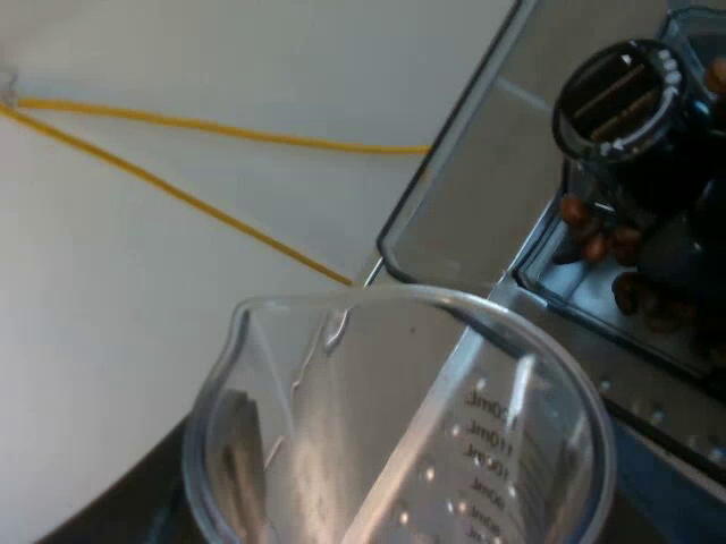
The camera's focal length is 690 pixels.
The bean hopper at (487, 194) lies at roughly 20.4 cm from the camera.
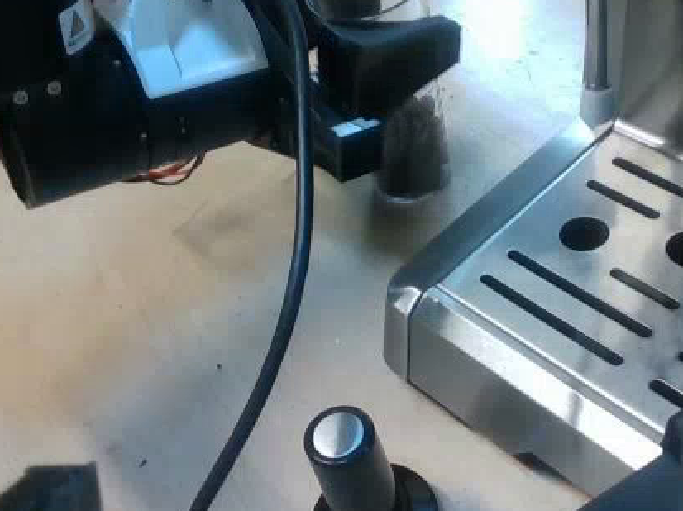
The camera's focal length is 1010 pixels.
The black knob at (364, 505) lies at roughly 35.0 cm from the camera.
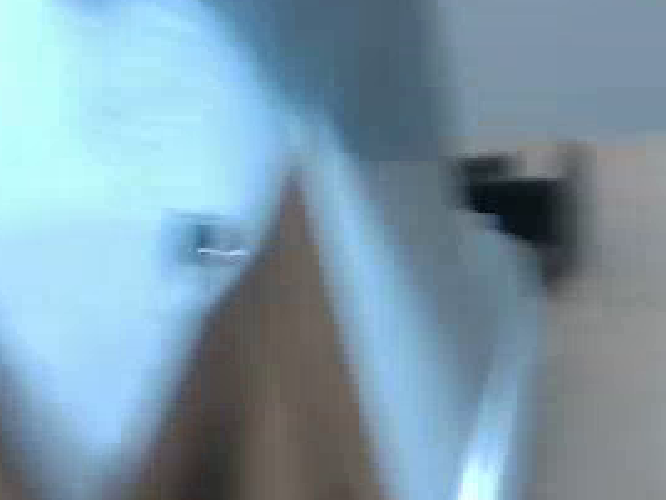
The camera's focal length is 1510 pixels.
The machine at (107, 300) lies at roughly 23.9 cm from the camera.
